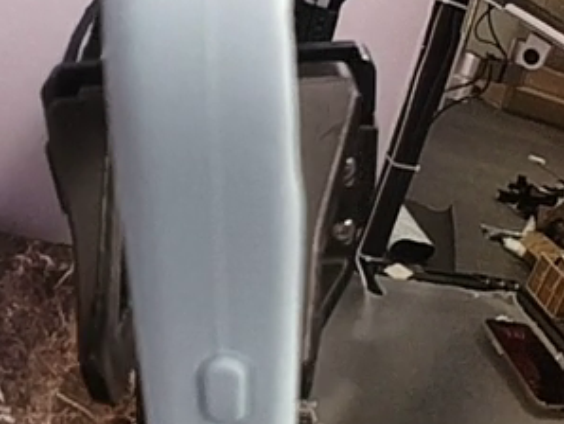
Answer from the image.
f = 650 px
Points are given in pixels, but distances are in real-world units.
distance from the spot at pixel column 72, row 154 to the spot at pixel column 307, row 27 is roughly 16.8 centimetres
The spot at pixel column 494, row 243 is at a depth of 358.5 centimetres.
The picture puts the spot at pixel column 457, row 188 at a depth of 438.8 centimetres.
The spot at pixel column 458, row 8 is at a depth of 71.7 centimetres.
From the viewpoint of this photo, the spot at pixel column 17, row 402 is 44.9 centimetres away.
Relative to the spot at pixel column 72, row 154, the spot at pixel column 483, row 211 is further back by 391.8 centimetres.
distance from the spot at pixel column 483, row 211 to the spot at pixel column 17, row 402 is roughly 393.1 centimetres
